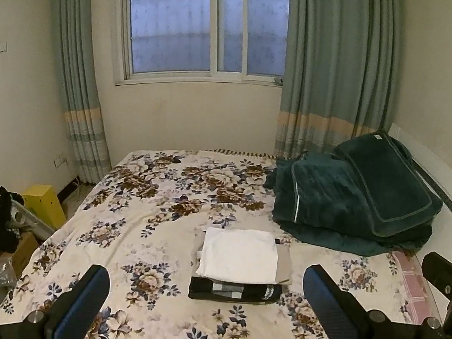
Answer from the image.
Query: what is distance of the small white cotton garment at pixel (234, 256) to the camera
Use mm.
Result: 678mm
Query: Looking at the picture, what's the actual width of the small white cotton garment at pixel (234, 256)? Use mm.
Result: 227mm
